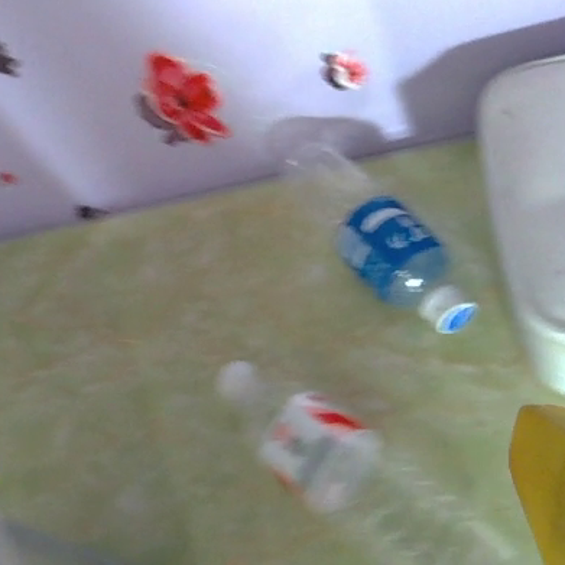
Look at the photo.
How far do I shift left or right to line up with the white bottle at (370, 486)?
right by 9.1 cm
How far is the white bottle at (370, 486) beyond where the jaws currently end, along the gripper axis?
20.9 cm
